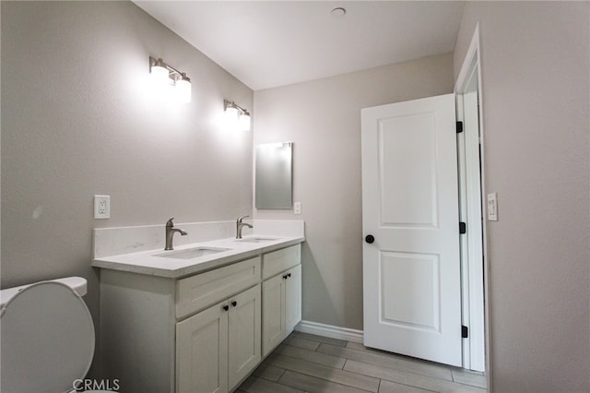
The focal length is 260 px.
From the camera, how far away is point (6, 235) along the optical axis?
1054 millimetres

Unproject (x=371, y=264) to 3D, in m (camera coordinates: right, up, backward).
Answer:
(0.62, -0.56, -2.10)

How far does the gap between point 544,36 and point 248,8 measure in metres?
1.52

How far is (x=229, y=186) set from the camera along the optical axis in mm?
2357

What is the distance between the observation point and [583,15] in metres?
0.59

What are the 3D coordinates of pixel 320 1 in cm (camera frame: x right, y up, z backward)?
(15, 119, -156)

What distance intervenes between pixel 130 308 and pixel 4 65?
1174mm

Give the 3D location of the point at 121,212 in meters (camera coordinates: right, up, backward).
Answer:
(-1.01, -0.09, -1.48)

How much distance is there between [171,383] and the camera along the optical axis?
44.3 inches

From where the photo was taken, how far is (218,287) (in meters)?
1.40

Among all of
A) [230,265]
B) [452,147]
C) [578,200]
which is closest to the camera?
[578,200]

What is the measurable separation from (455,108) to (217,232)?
2.11 meters

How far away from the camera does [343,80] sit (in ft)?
7.84

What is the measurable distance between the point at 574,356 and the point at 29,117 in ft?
6.80

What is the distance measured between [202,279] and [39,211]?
0.78 metres

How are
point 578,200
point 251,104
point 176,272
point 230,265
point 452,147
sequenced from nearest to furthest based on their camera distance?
point 578,200, point 176,272, point 230,265, point 452,147, point 251,104

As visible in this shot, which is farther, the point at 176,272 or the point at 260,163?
the point at 260,163

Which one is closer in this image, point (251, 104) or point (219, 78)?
point (219, 78)

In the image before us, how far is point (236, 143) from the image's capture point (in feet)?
8.05

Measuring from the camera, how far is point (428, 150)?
1.95m

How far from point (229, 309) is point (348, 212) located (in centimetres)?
131

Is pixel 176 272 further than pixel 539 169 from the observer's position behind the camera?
Yes

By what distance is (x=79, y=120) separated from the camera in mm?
1302
